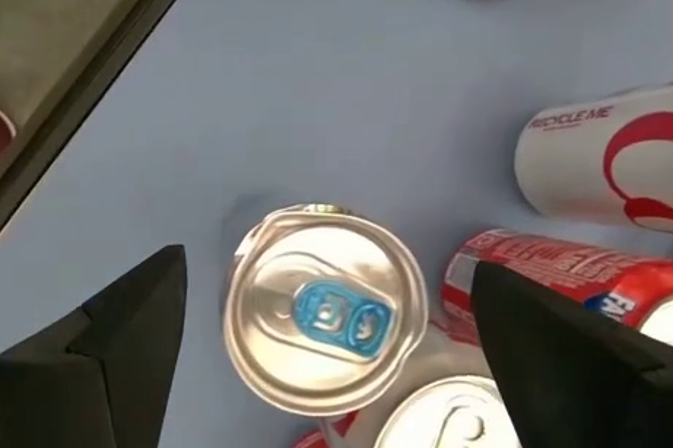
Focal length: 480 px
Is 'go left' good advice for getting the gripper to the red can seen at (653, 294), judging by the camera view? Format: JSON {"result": "no"}
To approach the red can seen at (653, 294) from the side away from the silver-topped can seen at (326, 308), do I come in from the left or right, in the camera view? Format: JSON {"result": "right"}
